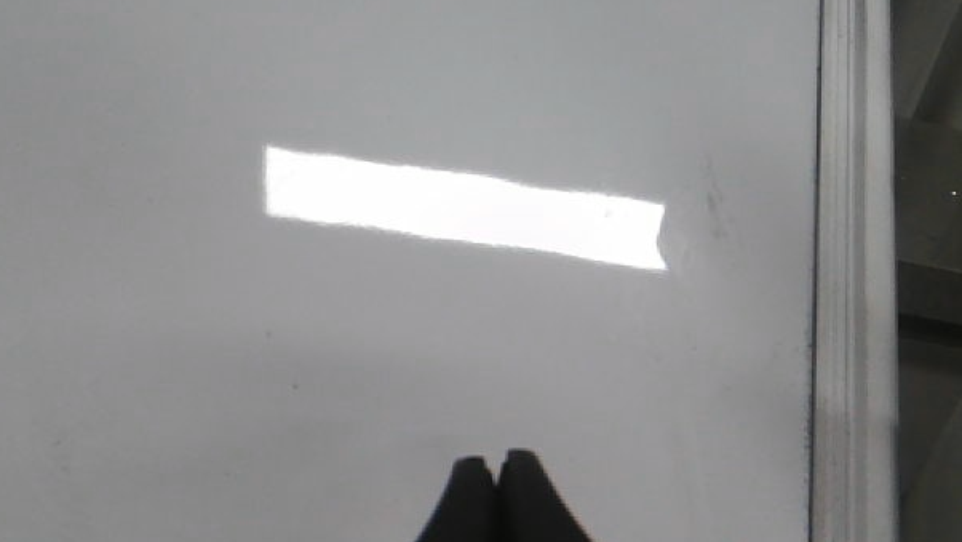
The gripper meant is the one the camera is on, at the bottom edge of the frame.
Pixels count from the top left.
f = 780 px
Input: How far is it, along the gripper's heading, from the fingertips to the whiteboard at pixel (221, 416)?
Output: 1.8 in.
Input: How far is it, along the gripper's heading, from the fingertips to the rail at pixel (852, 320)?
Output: 2.9 in.
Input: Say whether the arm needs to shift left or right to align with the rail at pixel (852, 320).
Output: Right.
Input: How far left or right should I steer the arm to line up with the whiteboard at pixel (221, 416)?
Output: Left: 2.2 in.
